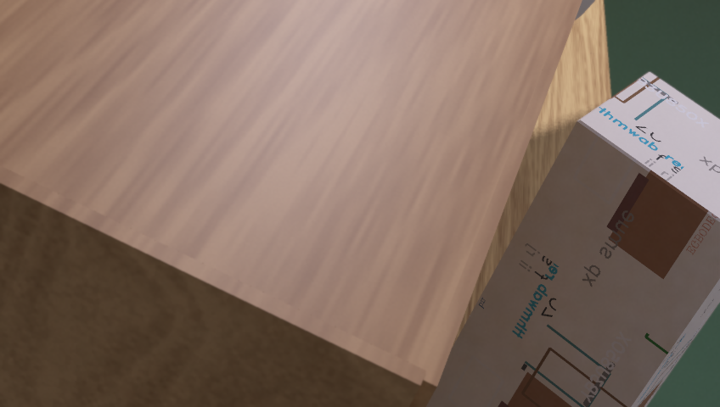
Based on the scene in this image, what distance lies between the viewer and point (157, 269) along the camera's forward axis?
0.307 metres

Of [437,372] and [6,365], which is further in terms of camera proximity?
[6,365]

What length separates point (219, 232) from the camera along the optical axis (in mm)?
320

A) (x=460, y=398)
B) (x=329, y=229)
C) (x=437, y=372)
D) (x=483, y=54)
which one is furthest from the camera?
(x=460, y=398)

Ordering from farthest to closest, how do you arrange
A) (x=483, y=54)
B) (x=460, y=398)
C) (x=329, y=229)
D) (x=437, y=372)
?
1. (x=460, y=398)
2. (x=483, y=54)
3. (x=329, y=229)
4. (x=437, y=372)

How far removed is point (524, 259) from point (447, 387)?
0.080 m

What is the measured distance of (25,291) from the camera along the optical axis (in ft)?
1.058

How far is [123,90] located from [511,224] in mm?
472

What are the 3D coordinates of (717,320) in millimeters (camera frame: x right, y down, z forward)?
(531, 174, 2088)

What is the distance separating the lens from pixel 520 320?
57.4 centimetres

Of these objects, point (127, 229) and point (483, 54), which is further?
point (483, 54)

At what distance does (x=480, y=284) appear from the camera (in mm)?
745

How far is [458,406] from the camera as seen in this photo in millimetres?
611

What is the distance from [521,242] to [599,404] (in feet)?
0.241

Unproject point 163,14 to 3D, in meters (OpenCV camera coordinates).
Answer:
(-0.053, -0.051, 0.378)

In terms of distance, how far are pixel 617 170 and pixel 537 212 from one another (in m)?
0.042

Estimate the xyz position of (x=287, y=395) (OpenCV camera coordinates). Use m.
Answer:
(-0.016, 0.043, 0.317)

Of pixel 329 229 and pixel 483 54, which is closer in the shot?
pixel 329 229

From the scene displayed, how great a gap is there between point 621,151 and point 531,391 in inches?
4.72

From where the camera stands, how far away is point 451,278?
33.5 centimetres

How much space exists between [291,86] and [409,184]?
0.141 ft

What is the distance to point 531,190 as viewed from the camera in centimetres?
82.7

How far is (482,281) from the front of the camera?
2.450 ft
